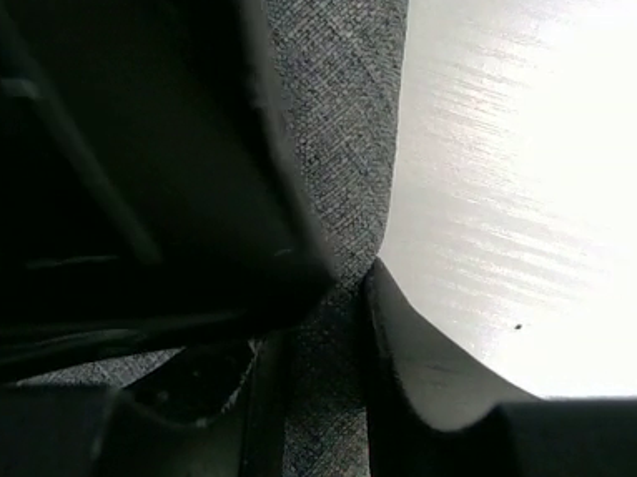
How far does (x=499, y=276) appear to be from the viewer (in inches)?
6.12

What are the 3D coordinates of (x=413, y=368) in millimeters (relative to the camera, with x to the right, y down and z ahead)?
(13, 18, 91)

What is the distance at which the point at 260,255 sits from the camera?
0.094 metres

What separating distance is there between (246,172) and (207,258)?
13mm

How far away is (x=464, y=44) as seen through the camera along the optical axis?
0.151 meters

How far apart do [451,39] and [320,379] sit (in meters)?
0.083

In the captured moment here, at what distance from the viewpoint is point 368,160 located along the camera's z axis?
139mm

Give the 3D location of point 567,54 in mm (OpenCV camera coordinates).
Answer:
(58, -43, 149)

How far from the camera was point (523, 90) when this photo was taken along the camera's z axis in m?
0.151

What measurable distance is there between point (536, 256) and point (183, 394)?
100 mm

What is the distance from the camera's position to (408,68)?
0.154 meters

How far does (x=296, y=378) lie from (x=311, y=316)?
0.51 inches

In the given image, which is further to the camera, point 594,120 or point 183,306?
point 594,120

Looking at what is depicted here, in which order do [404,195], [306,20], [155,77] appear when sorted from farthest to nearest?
[404,195]
[306,20]
[155,77]

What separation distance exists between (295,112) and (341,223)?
2.5cm

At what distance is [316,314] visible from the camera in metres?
0.138

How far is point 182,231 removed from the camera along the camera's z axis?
8.3 cm

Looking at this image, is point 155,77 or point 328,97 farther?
point 328,97

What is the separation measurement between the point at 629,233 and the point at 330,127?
0.244 ft

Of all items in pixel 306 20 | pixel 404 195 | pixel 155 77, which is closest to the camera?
pixel 155 77

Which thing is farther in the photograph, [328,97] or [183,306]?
[328,97]

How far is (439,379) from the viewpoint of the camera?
3.42 inches

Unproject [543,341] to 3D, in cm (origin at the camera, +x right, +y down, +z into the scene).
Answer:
(5.3, 2.4, 15.6)
